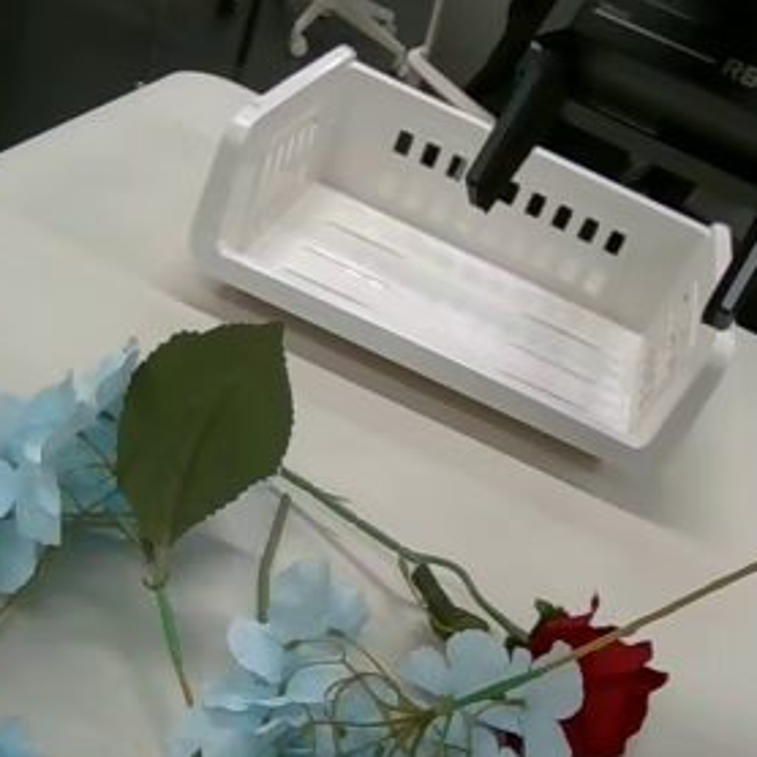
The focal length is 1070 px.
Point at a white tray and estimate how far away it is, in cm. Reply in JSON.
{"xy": [344, 194], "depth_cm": 93.7}
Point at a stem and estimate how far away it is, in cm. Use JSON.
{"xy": [352, 516], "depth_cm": 61.2}
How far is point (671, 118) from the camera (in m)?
0.40
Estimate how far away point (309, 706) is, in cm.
42.4
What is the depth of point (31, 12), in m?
2.89
